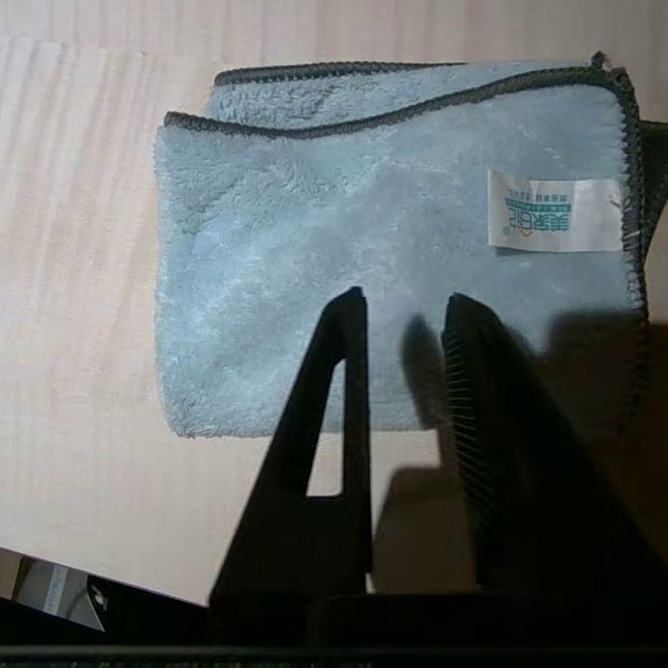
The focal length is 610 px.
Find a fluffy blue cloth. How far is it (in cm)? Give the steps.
Position in the image: (322, 182)
Opposite edges: (161, 250), (642, 250)
Size in the image = 642 - 161 = 481 px
Real size ≈ 16.2 cm
Depth = focal length · real size / size in the image = 610 · 16.2 / 481 = 20.5 cm
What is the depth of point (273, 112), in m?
0.219
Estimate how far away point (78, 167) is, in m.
0.244
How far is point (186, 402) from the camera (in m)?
0.216
